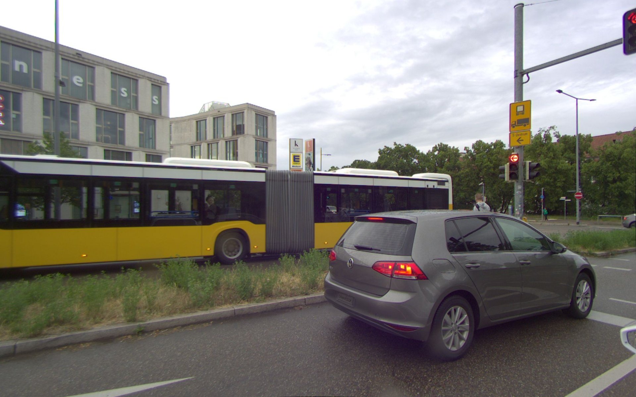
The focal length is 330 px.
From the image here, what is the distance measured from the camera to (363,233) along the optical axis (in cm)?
447

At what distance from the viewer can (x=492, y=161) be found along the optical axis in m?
54.9

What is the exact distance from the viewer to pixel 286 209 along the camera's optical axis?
34.6 ft

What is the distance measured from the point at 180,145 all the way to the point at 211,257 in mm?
51965

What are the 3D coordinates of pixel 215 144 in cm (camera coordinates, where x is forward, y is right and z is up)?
(5294, -1703, 877)

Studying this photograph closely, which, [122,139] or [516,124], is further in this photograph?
[122,139]

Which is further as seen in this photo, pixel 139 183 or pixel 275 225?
pixel 275 225

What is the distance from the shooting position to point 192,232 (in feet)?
30.4

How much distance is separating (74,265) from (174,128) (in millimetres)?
53368

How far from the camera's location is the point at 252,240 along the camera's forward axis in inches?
401

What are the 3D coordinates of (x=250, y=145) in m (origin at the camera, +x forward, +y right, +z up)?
(49.74, -10.67, 8.17)

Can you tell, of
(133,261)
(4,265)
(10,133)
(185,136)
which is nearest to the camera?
(4,265)

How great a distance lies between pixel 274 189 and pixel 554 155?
53.0m

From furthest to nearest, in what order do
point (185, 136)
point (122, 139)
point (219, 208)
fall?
1. point (185, 136)
2. point (122, 139)
3. point (219, 208)

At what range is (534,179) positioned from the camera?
159 ft

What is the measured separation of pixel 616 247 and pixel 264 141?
155 ft

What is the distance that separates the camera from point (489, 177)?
55312mm

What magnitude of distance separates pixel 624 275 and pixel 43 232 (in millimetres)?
13300

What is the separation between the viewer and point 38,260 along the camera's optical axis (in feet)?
25.6

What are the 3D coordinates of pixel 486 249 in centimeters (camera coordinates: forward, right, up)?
(351, 179, -51)

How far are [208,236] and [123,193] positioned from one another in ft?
12.0

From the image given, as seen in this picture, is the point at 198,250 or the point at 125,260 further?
the point at 125,260

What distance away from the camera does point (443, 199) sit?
1402 centimetres
